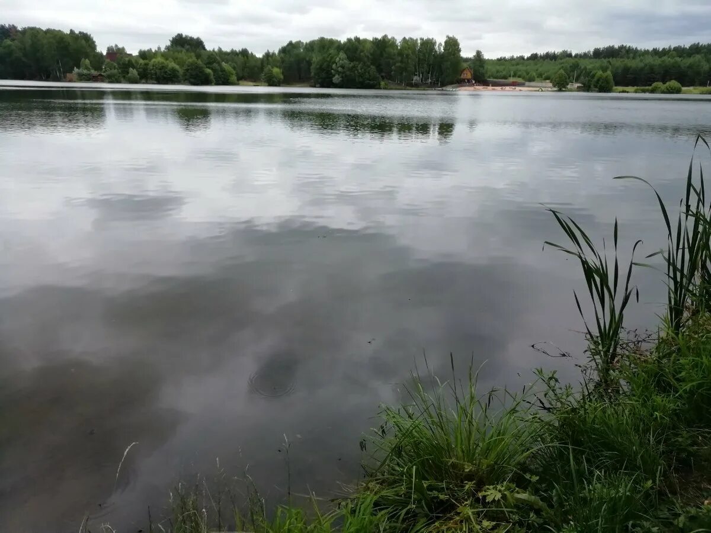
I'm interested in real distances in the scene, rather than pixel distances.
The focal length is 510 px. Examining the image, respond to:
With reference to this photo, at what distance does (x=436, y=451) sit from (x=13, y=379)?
12.5 feet

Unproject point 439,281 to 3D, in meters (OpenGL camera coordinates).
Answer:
(1.17, -0.21, -7.05)

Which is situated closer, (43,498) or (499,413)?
(43,498)

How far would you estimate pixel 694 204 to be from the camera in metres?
10.0

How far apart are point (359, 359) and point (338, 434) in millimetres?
1168

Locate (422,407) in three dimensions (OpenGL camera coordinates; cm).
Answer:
(56, -118, -424)

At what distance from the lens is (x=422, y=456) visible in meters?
3.16

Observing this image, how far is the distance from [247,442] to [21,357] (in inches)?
104

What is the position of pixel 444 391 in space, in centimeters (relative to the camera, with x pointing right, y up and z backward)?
(80, -113, -460)

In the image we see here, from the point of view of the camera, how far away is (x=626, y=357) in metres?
4.31

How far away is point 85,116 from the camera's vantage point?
2923 cm

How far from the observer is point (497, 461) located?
3057mm

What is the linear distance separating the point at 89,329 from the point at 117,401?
154cm

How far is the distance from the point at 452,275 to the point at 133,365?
437 cm

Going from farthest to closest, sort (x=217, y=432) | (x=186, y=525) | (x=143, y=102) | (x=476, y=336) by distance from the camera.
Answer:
(x=143, y=102) > (x=476, y=336) > (x=217, y=432) > (x=186, y=525)

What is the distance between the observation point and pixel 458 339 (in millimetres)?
5484

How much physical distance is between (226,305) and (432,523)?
156 inches

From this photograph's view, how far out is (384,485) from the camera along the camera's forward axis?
3.18 m

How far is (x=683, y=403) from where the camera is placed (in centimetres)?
337

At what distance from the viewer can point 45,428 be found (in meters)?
3.89

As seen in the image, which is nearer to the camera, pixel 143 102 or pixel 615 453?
pixel 615 453

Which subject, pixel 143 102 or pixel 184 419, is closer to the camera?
pixel 184 419

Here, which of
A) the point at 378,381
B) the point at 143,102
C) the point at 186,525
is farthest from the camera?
the point at 143,102
